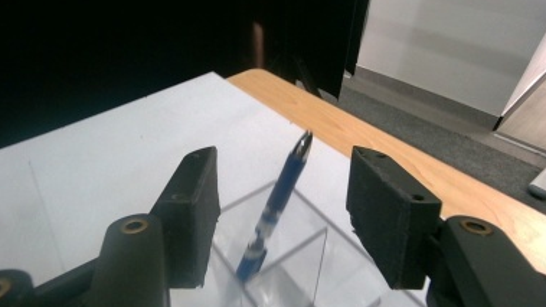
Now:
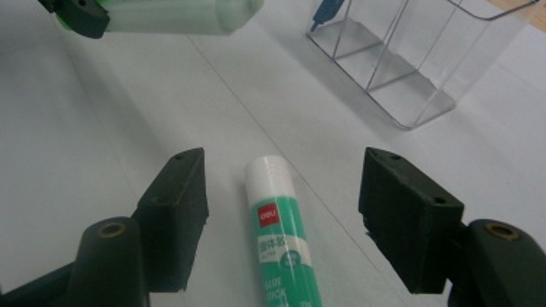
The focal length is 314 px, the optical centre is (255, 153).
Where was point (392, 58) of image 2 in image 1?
out of view
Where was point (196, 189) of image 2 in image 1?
on the gripper
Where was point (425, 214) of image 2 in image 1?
on the gripper
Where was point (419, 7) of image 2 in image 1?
out of view
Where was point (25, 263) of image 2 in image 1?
out of view
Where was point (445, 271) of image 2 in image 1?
on the gripper
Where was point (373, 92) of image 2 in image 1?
out of view
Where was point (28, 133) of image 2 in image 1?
out of view
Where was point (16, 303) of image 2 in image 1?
on the gripper
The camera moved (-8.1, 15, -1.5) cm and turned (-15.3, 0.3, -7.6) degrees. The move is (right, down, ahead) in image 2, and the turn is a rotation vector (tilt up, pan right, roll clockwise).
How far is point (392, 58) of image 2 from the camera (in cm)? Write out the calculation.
Same point in image 1: out of view, so can't triangulate
Estimated depth ≈ 20.3 cm
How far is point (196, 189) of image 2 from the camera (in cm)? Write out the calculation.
Same point in image 1: it moves with the camera, so can't triangulate
Estimated depth ≈ 8.8 cm
